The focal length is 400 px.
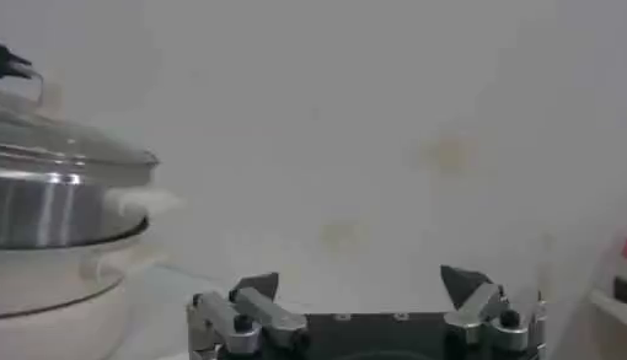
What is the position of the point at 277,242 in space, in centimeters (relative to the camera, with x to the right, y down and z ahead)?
(-6.3, 11.2, 72.7)

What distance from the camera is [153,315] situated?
0.57 m

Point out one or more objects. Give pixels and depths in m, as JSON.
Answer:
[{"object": "covered steamer", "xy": [20, 195], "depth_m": 0.325}]

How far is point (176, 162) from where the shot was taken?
74.4 centimetres

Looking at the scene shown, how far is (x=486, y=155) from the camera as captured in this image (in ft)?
2.17

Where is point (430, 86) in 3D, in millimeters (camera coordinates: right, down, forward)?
(199, -157, 664)

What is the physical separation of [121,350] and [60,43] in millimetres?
579

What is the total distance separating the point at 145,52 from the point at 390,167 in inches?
19.03

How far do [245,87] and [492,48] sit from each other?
42.5 centimetres

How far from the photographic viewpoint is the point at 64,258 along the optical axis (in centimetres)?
35.7

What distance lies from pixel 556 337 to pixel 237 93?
2.317 ft

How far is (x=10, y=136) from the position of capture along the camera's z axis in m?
0.33

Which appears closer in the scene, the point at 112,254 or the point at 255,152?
the point at 112,254

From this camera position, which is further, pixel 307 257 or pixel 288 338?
pixel 307 257

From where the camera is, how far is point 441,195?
0.68 metres

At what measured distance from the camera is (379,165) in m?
0.69

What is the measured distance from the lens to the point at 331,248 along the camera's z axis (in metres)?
0.71

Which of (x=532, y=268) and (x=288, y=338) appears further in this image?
(x=532, y=268)
